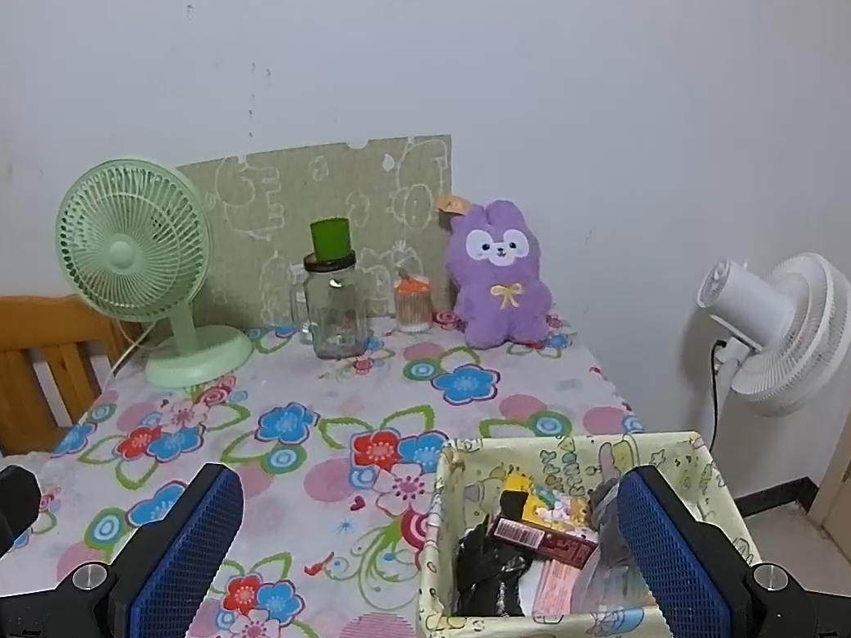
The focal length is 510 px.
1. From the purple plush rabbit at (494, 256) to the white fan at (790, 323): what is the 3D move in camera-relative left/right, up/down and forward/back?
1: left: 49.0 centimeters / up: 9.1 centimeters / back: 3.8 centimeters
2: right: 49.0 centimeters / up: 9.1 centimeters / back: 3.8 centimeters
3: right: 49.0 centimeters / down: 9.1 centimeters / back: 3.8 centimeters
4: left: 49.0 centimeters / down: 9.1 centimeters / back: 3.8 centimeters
3
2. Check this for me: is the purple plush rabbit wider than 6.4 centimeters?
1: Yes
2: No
1
